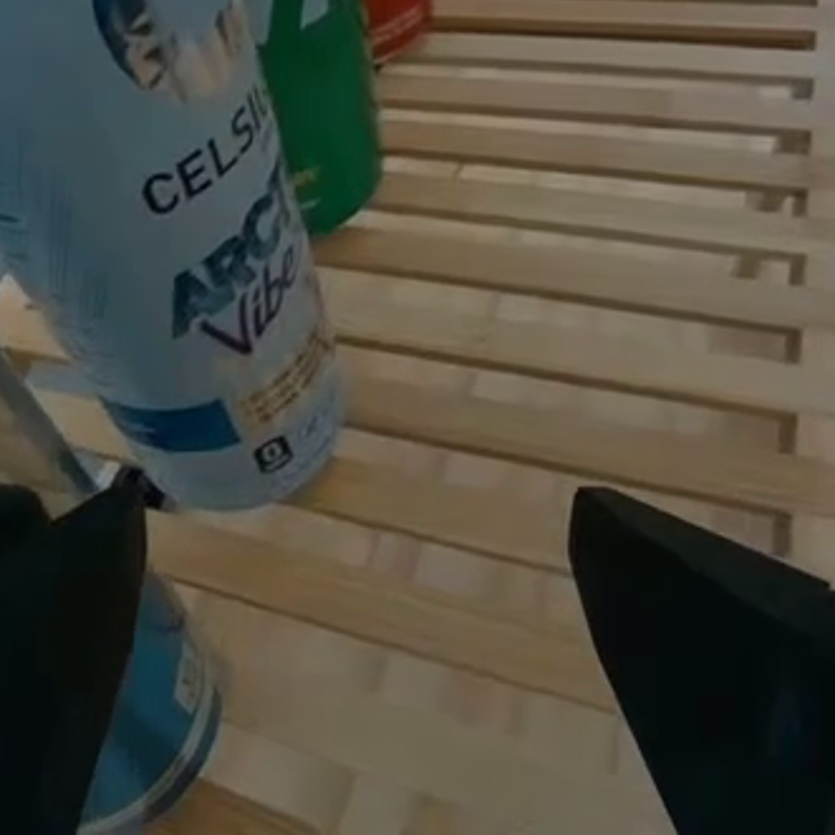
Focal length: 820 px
Which side would I find the red can at (409, 13) on relative to my fingers, left or right? -> right
What is the projected distance from the fingertips to the red can at (409, 13) along the approach direction (centimeters)? -> roughly 22.9 cm
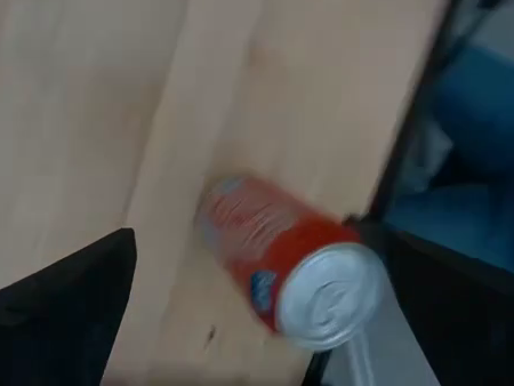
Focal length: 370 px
Which side would I find the orange can on relative to my fingers, left or right? -> right
What is the projected distance from the fingertips to the orange can along the approach direction (centimeters)? -> roughly 4.9 cm
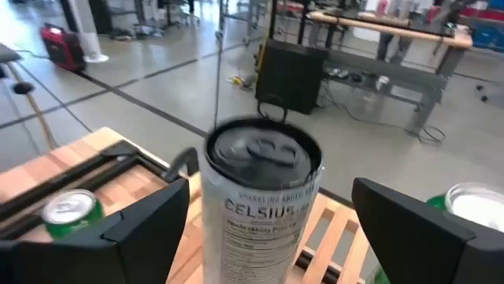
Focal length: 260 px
Which side would I find the can at (72, 210) on relative to my fingers, left or right? -> left
What is the projected distance from the fingertips to the can at (72, 210) along the approach direction (centimeters)? -> roughly 17.2 cm
